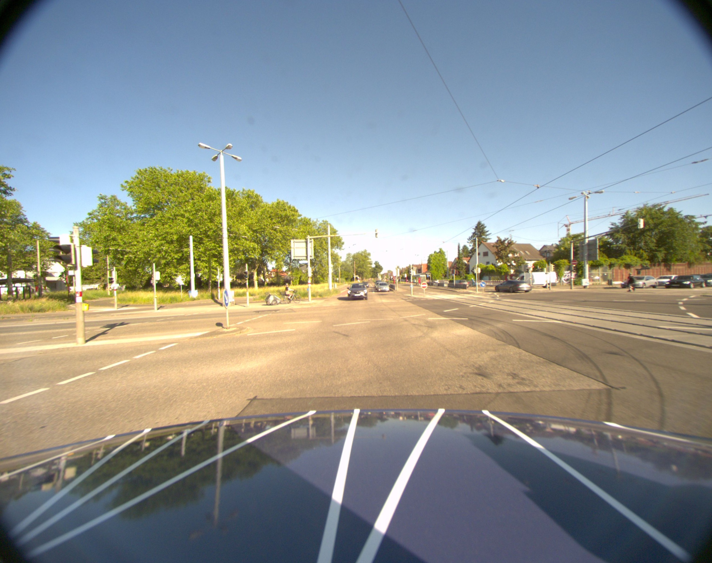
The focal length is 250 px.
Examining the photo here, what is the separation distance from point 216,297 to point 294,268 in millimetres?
26373

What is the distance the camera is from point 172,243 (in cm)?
3541

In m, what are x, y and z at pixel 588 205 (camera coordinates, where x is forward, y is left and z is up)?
(32.39, -29.92, 10.21)

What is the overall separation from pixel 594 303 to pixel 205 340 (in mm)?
20404

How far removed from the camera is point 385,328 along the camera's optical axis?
910 cm

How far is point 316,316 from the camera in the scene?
1289 centimetres

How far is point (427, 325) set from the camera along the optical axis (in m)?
9.29

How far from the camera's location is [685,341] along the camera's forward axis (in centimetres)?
625

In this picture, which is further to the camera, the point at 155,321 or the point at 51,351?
the point at 155,321

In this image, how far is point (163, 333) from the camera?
9287 millimetres

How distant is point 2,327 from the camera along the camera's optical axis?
12.7 meters

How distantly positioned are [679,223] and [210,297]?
76214mm

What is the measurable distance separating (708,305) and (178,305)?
37.8 metres

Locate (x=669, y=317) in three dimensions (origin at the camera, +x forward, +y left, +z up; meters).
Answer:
(9.71, -12.12, -1.30)

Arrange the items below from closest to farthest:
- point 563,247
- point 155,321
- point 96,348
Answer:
1. point 96,348
2. point 155,321
3. point 563,247

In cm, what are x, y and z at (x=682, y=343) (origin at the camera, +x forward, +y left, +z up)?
(604, -785, -142)

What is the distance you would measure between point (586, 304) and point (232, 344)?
61.8 feet

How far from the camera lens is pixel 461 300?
1980cm

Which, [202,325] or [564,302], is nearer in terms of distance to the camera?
[202,325]

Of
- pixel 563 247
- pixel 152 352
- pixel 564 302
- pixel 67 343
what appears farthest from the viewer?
pixel 563 247

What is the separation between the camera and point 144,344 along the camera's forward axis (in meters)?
7.56

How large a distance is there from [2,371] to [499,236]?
202 ft

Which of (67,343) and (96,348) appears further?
(67,343)
